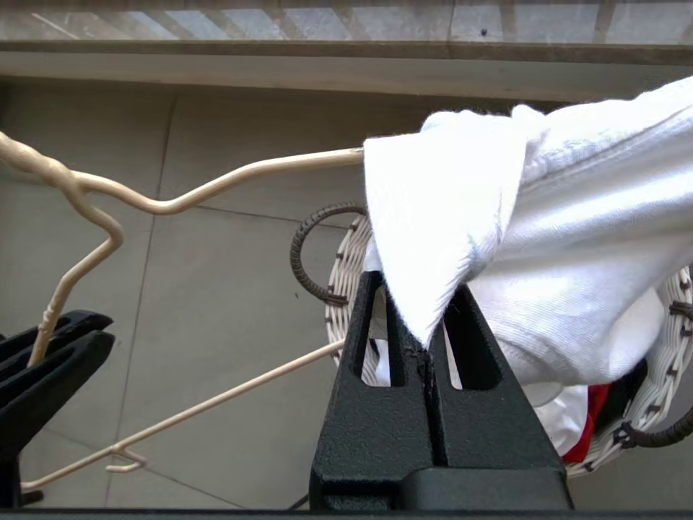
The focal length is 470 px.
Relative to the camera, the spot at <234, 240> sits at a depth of 1.044 m.
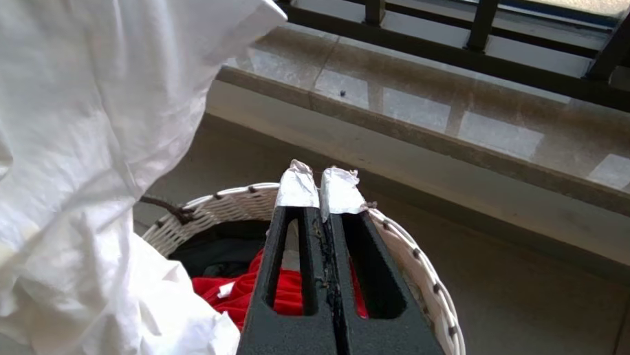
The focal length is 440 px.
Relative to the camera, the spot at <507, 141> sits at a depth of 0.552 m.
